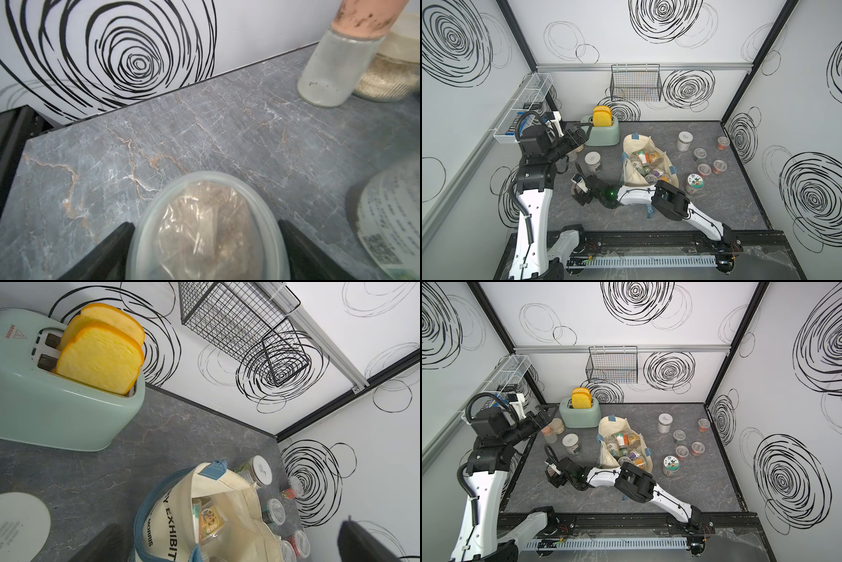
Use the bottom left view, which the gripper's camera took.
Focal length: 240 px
Measured from the fingertips, the toaster @ 41,399 is 35 centimetres away.
